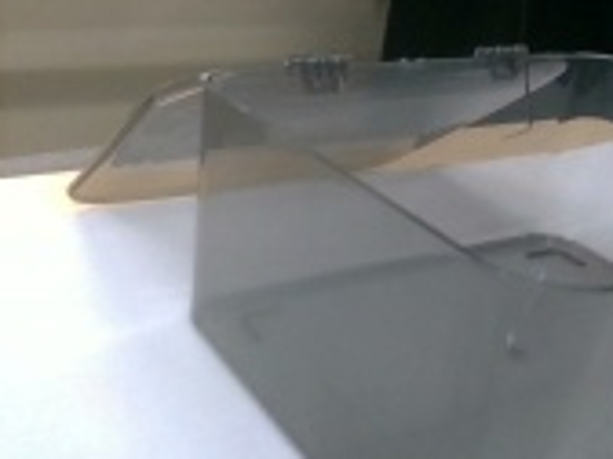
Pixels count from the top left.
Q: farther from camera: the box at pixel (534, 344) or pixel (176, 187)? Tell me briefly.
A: As for the box at pixel (534, 344) and pixel (176, 187), the farther away is pixel (176, 187).
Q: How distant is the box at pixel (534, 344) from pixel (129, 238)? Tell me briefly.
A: The vector from pixel (129, 238) to the box at pixel (534, 344) has a length of 23.1 centimeters.
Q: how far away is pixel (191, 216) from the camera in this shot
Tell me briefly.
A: Pixel (191, 216) lies at roughly 40.1 centimeters from the camera.
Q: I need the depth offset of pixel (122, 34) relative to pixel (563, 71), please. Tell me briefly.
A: From the camera, pixel (122, 34) is more distant than pixel (563, 71) by 113.8 centimeters.
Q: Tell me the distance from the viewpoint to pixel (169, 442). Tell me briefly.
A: Pixel (169, 442) is at a depth of 25.3 centimeters.
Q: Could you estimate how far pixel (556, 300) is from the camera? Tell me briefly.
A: Relative to the camera, pixel (556, 300) sits at a depth of 17.8 centimeters.
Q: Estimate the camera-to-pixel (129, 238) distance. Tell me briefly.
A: The distance between the lens and pixel (129, 238) is 37.0 centimeters.
